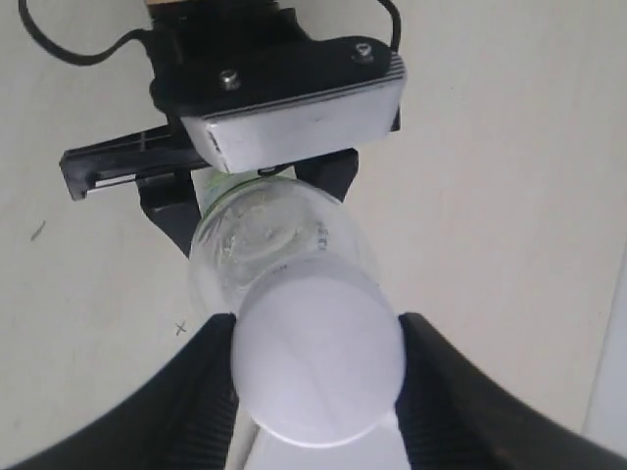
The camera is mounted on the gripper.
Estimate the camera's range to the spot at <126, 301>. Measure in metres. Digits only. 0.308
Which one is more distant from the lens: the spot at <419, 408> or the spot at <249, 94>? spot at <249, 94>
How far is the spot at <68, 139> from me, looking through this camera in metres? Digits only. 0.296
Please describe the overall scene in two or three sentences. A clear, rounded container topped by a white cap is seen from above, with two dark gripper fingers extending from the bottom of the view on either side of the cap. Above it is a black and silver mechanical assembly with visible screws and black cables. The background is a pale, mostly plain surface with a lighter area along the right edge.
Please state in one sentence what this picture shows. The picture shows a transparent container with a round white cap positioned between two dark gripper fingers, with a black and silver mechanical device adjacent to it.
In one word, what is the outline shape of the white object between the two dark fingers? Circular
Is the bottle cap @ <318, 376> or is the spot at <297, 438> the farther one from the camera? bottle cap @ <318, 376>
